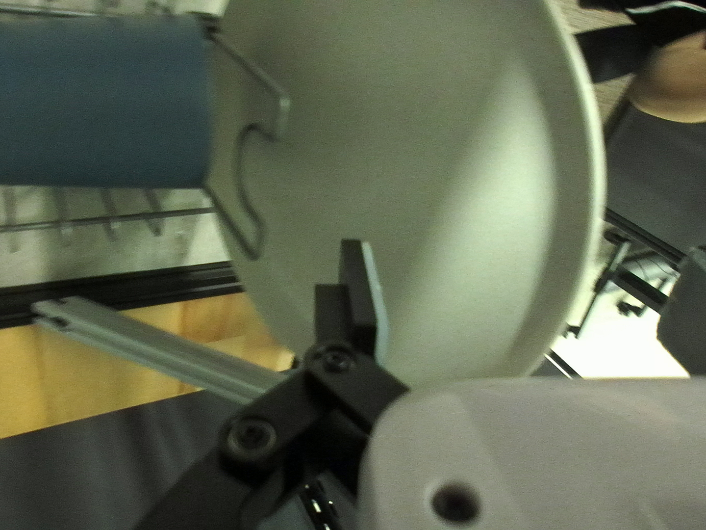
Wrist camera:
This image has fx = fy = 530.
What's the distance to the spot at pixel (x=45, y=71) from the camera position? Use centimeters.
22.6 centimeters, roughly.

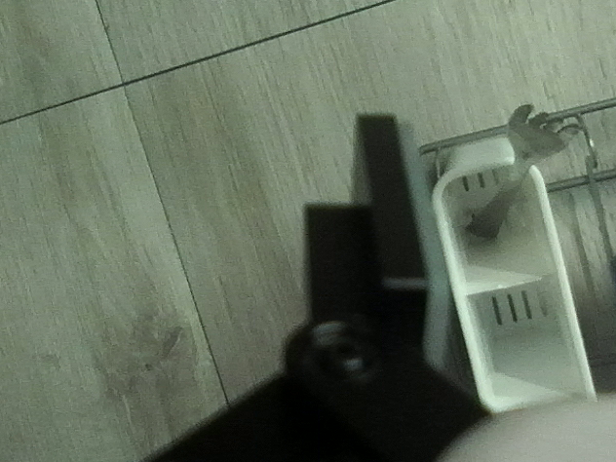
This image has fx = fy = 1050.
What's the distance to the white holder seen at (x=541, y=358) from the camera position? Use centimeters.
46.6 centimeters, roughly.

